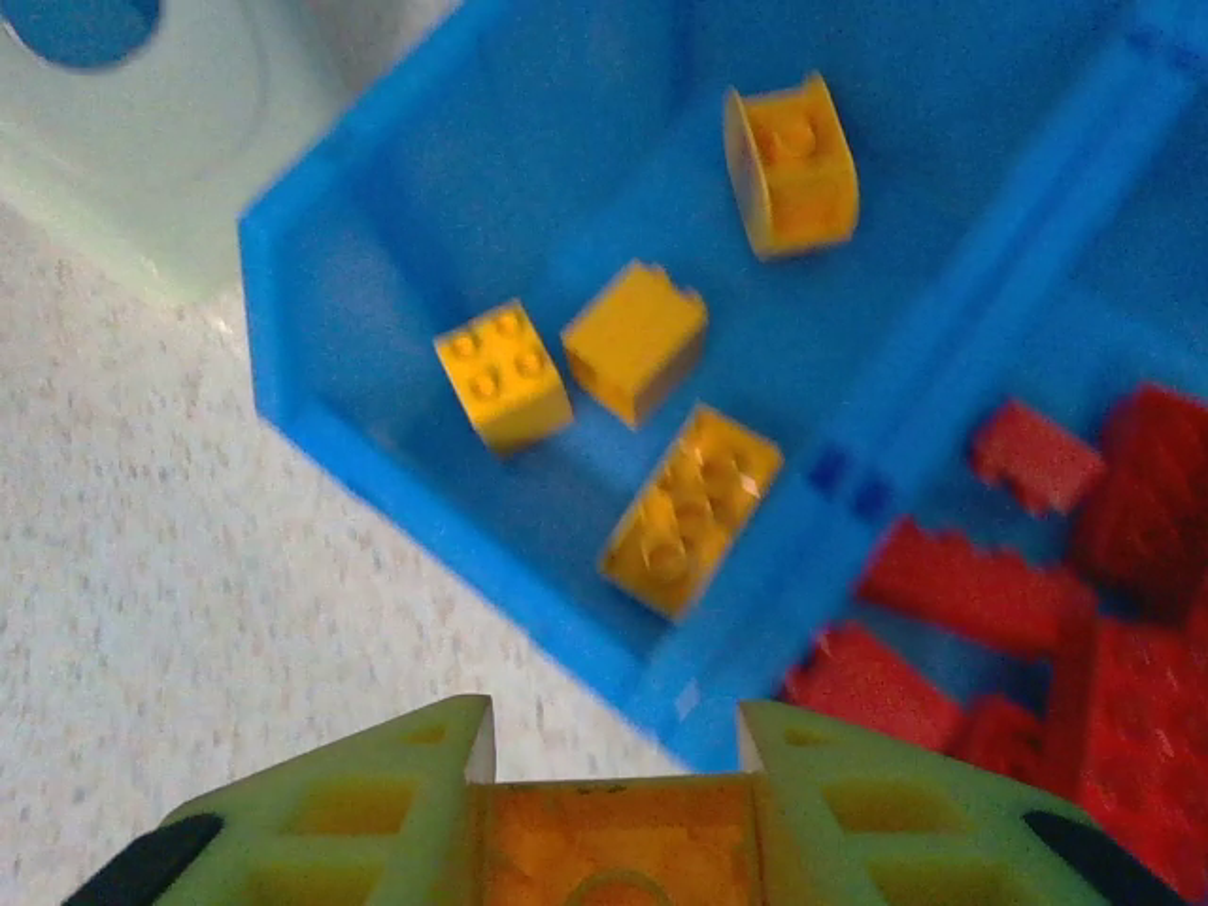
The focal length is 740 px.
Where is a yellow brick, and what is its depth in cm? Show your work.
Pixel: (635, 340)
Edge pixels: (588, 392), (682, 291)
Apparent size = √((682 − 588)² + (392 − 291)²) = 138 px
Physical size ≈ 4.7 cm
Distance = focal length × physical size ÷ apparent size = 740 × 4.7 ÷ 138 = 25.2 cm
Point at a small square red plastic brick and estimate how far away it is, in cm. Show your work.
Pixel: (1025, 452)
Edge pixels: (986, 427), (1083, 495)
Apparent size = √((1083 − 986)² + (495 − 427)²) = 118 px
Physical size ≈ 3.4 cm
Distance = focal length × physical size ÷ apparent size = 740 × 3.4 ÷ 118 = 21.3 cm
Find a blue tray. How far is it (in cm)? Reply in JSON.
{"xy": [538, 150], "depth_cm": 24.1}
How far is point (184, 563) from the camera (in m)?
0.270
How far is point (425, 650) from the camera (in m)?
0.254
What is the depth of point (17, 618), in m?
0.268
